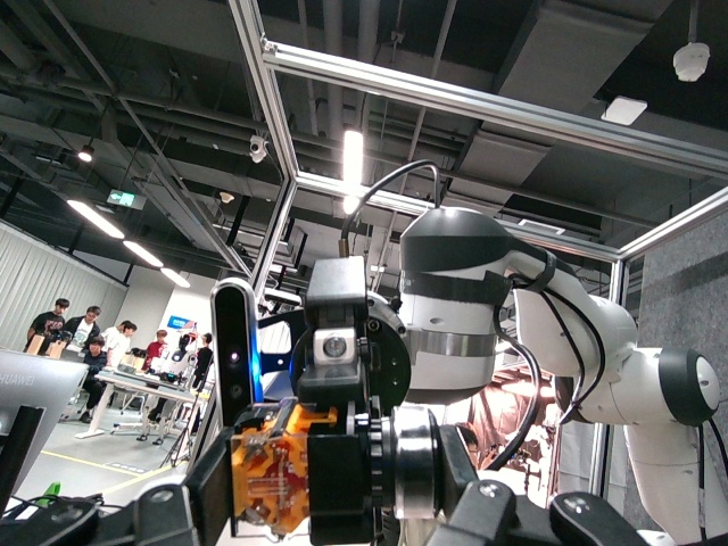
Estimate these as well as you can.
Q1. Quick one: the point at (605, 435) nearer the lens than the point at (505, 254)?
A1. no

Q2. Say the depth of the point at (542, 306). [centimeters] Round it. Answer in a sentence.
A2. Its depth is about 45 centimeters.

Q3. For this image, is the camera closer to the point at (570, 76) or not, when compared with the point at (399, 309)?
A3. no

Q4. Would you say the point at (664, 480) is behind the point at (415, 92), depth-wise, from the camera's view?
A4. no

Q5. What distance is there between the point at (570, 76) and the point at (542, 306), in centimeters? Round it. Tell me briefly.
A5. Approximately 271 centimeters.

